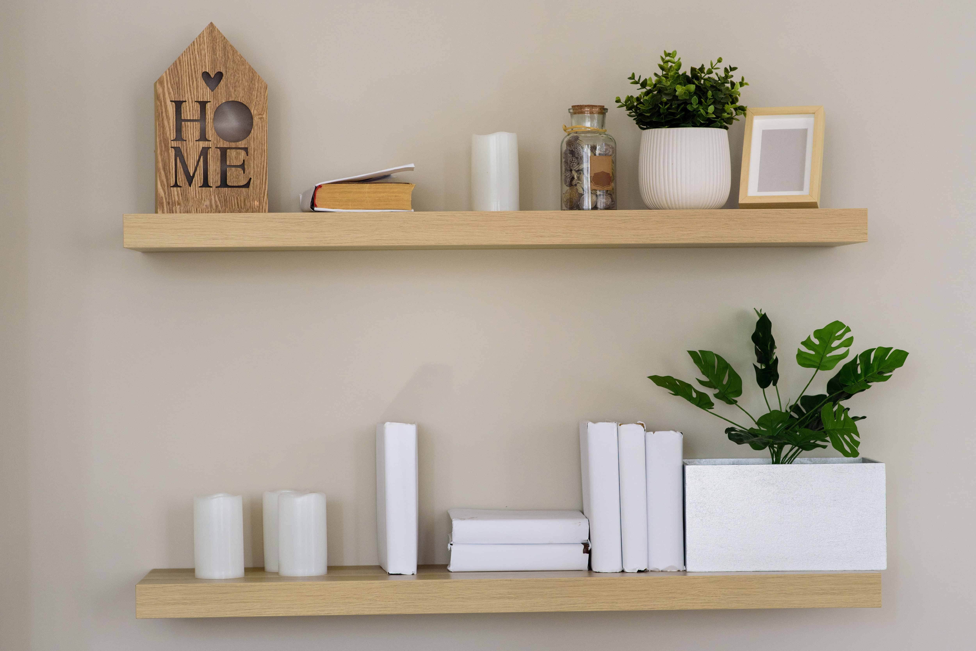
### What's the depth of the white metal planter box in this frame?
5.3 feet.

### Guess how far the white ribbed ceramic planter is from the lens.
5.4 feet.

### From the camera, how far is the glass jar with cork lid?
5.4 feet.

### Please estimate how far the gray photo in frame seen at 782,157 lies from the white standing book seen at 395,497.
2.5 feet.

### depth from camera for the gray photo in frame
5.5 feet.

### What's the distance to the white pillar candle seen at 219,536 from the camera position?
5.4 feet.

